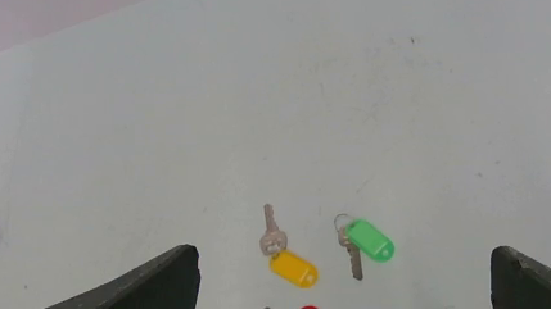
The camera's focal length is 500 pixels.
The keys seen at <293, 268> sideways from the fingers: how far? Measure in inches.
1.7 in left

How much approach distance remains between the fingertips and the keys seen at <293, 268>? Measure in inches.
5.7 in

